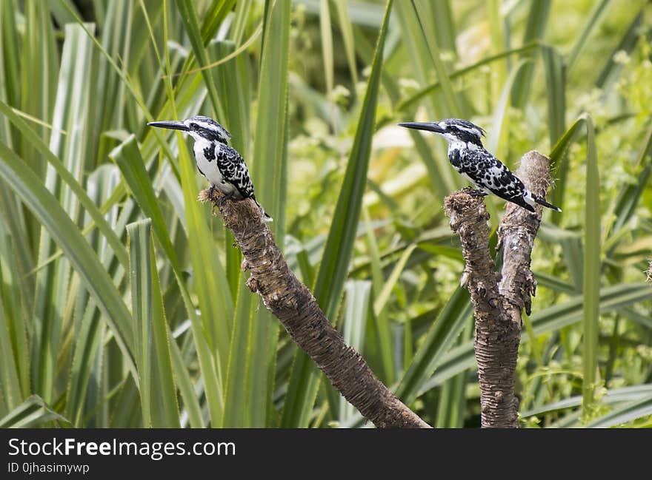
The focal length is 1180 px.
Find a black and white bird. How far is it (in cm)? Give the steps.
Position in the image: (480, 163)
Edge pixels: (403, 123), (560, 210)
Size in pixels = √((560 - 403)² + (210 - 123)²) = 179 px
Physical size ≈ 24.9 cm
Distance = focal length · physical size / size in pixels = 1180 · 24.9 / 179 = 164.1 cm
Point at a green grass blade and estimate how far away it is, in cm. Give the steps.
Position in the image: (590, 271)
Edge pixels: (588, 415), (590, 120)
Size in pixels = √((590 - 588)² + (415 - 120)²) = 295 px
Physical size ≈ 44.4 cm
Distance = focal length · physical size / size in pixels = 1180 · 44.4 / 295 = 177.6 cm
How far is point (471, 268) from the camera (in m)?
1.623
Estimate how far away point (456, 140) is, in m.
1.662
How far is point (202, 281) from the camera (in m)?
2.004
